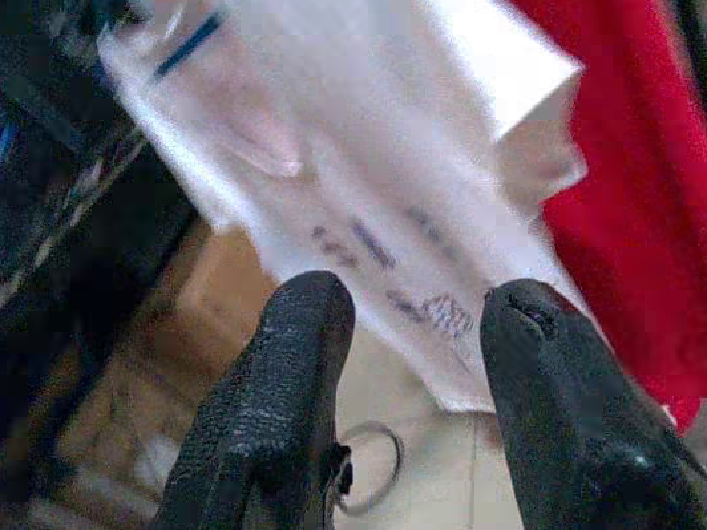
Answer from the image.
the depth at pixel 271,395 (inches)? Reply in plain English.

The estimated depth of pixel 271,395 from the camera is 2.5 inches.

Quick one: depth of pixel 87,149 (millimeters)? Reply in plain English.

Relative to the camera, pixel 87,149 sits at a depth of 966 millimeters.

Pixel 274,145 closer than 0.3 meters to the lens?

no

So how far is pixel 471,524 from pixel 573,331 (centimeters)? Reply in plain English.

The segment joining pixel 471,524 and pixel 573,331 has a length of 89.7 centimeters.

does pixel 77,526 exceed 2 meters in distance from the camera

no

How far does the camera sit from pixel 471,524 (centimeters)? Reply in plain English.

The depth of pixel 471,524 is 85.7 centimeters.

